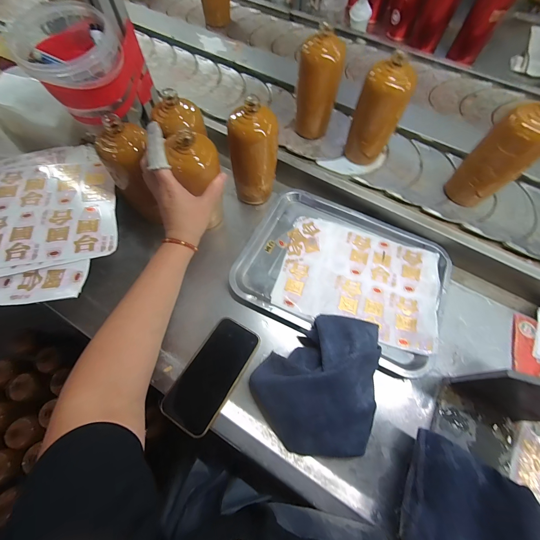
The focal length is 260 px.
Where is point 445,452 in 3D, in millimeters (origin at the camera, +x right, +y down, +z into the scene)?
(215, 224, 319)

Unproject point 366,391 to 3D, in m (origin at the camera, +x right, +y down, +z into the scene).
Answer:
(0.135, 0.170, 0.364)

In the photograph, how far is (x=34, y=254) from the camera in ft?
1.28

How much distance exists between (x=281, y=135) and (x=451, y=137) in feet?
1.24

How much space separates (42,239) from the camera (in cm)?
40.2

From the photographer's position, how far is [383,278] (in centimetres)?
47.3

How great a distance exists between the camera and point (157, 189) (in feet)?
1.24

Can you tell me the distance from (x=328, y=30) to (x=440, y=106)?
0.38 meters

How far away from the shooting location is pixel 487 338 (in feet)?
1.44

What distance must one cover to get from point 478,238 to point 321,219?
0.29 meters

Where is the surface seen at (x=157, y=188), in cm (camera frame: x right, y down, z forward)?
(-16.1, -11.7, 37.4)

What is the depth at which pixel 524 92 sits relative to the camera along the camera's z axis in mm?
640

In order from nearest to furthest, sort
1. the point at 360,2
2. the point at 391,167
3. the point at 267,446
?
the point at 267,446
the point at 391,167
the point at 360,2

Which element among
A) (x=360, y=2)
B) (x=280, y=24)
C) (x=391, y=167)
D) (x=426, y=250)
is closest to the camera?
(x=426, y=250)

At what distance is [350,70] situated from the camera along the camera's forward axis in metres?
0.69

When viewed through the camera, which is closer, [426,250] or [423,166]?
[426,250]

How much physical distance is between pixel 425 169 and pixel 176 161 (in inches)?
19.82

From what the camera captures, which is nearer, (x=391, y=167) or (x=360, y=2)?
(x=391, y=167)

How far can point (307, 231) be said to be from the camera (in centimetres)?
51.1

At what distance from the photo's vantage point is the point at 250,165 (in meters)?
0.46

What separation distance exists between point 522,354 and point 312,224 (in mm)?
413

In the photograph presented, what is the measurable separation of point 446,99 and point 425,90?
0.06 meters
